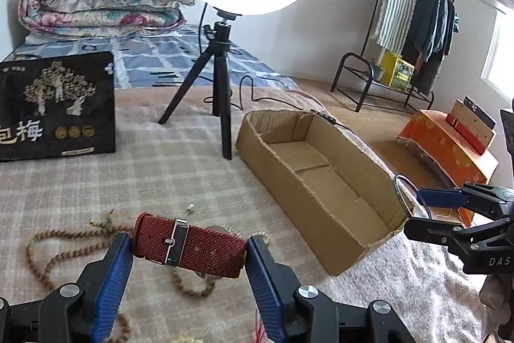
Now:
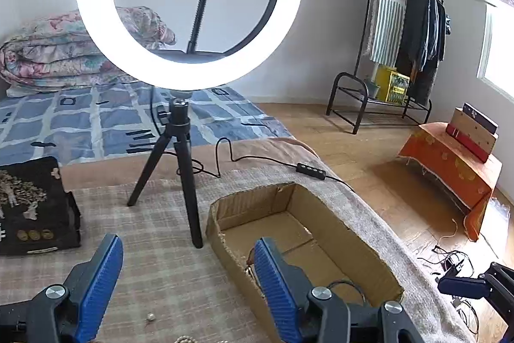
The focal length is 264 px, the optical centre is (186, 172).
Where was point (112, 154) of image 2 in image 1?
[139, 87]
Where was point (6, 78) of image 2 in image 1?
[27, 24]
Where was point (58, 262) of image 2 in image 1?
[93, 162]
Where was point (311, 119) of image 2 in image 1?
[315, 93]
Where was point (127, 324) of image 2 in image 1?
[169, 213]
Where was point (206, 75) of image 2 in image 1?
[249, 3]
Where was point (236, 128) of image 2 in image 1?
[252, 79]
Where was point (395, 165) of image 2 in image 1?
[395, 145]
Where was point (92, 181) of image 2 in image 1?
[124, 102]
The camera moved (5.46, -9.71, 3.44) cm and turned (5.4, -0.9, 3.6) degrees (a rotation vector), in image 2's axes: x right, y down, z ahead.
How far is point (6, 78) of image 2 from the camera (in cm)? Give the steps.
Same point in image 1: (27, 24)
Lens distortion: too large to triangulate
Depth by eye ≈ 81.9 cm
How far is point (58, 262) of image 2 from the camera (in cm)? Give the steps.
Same point in image 1: (93, 162)
Lens distortion: too large to triangulate
Depth by eye ≈ 32.0 cm
